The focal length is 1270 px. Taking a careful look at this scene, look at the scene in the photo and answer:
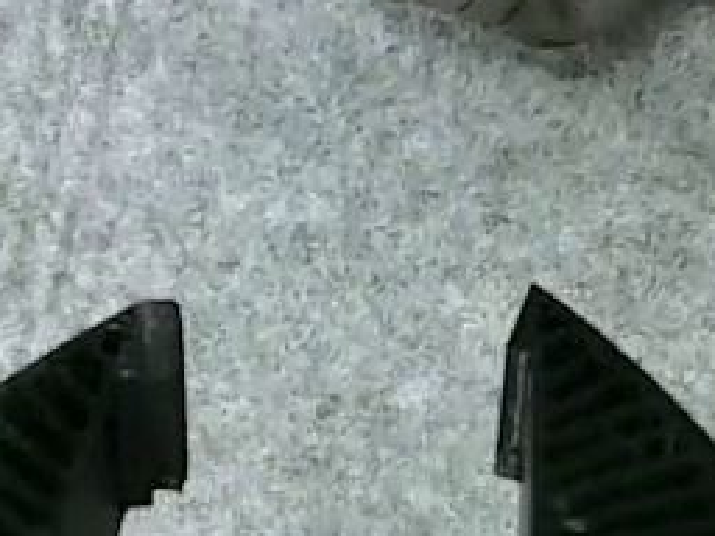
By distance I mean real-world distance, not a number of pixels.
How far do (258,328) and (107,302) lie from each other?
0.02m

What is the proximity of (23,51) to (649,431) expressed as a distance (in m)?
0.12

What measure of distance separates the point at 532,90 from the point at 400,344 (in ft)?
0.15

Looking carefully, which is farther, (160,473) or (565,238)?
(565,238)

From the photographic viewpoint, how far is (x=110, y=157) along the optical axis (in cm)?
19.5

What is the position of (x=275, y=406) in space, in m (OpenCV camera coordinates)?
(-0.013, 0.022, 0.207)

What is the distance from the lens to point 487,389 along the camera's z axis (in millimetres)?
206

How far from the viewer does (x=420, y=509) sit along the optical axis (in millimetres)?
212

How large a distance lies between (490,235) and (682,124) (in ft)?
0.11

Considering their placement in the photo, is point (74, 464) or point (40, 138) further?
point (40, 138)

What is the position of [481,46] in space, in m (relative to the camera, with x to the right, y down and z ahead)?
(0.019, -0.033, 0.190)

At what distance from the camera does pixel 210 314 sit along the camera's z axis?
7.97 inches

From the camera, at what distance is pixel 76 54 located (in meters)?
0.19

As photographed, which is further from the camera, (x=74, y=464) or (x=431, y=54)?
(x=431, y=54)

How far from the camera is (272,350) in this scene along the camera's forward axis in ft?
0.67

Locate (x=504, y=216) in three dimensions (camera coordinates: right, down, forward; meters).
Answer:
(0.022, -0.008, 0.198)

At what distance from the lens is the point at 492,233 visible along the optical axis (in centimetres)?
19.9

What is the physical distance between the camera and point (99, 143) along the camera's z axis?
0.638 feet

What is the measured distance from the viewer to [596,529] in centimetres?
9.9

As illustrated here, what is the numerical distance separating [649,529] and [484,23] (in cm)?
10.5

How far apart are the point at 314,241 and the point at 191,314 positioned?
0.076 ft
